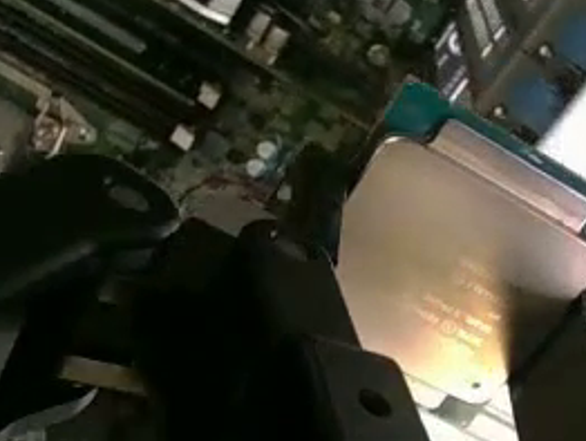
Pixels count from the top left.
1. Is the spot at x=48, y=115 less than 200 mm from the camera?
no
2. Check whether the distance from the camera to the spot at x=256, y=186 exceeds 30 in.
no
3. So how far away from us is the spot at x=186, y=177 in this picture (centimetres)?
38.1 cm
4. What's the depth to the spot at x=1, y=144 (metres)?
0.381 m
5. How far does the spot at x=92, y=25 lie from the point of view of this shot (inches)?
13.9 in
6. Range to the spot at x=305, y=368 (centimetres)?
8.7 cm
